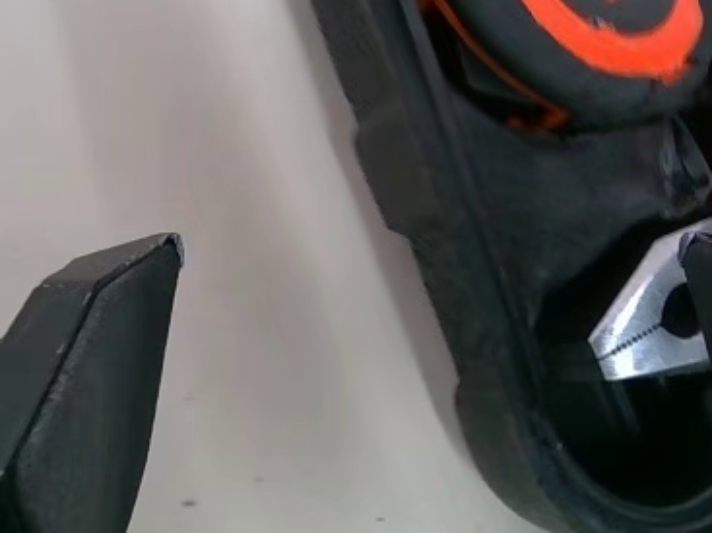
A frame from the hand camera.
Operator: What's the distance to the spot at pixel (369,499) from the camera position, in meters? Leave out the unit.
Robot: 0.123
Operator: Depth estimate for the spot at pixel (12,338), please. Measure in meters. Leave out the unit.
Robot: 0.072
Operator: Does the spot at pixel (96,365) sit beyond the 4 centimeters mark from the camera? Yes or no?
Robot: Yes.
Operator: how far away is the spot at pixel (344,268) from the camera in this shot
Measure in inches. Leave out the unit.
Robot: 5.1
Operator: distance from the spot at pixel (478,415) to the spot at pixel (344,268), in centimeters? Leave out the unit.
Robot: 3.3
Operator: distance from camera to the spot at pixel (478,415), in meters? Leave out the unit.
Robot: 0.120
